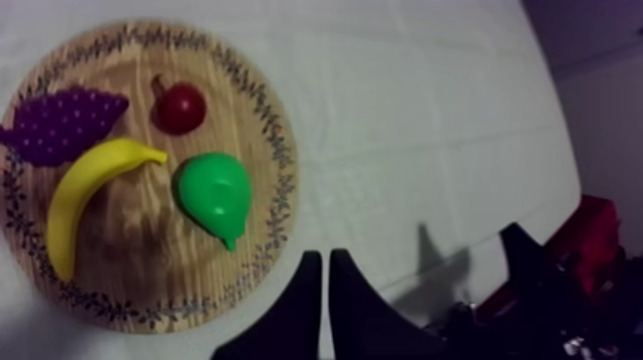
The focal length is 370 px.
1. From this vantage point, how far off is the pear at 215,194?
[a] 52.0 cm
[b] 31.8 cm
[b] 31.8 cm
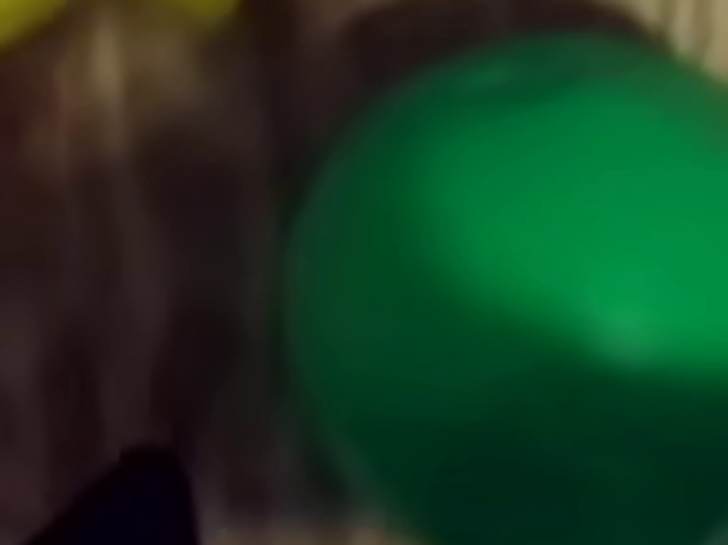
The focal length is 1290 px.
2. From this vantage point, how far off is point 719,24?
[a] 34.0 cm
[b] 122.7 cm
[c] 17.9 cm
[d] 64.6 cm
[c] 17.9 cm
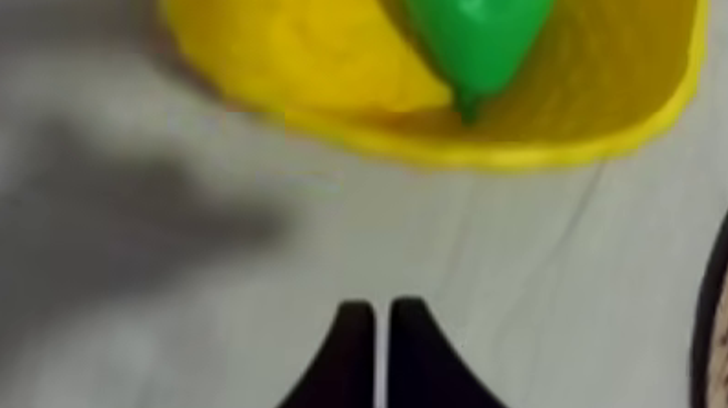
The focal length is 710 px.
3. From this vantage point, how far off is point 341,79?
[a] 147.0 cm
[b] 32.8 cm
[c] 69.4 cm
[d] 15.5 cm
[b] 32.8 cm
